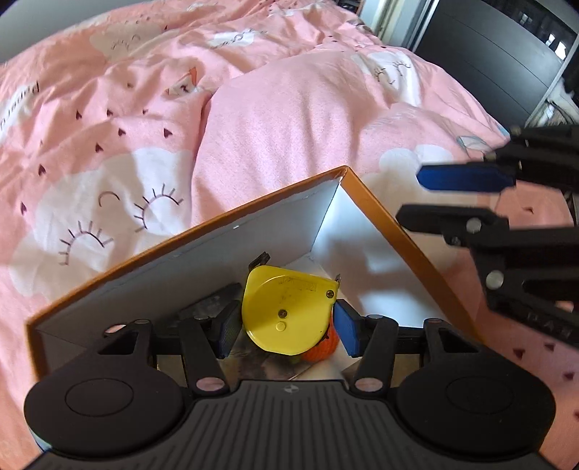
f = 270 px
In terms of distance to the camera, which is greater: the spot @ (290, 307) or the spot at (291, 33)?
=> the spot at (291, 33)
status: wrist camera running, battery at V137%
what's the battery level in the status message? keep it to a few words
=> V137%
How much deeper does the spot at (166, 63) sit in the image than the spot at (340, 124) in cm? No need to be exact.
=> 11 centimeters
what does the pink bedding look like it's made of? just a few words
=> soft fabric
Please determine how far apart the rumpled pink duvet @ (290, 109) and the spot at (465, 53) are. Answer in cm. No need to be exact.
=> 154 centimeters
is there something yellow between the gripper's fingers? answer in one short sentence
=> yes, there's a yellow object between the fingers.
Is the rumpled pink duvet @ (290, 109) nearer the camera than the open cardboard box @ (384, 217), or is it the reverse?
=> the open cardboard box
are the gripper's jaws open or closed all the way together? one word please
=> open
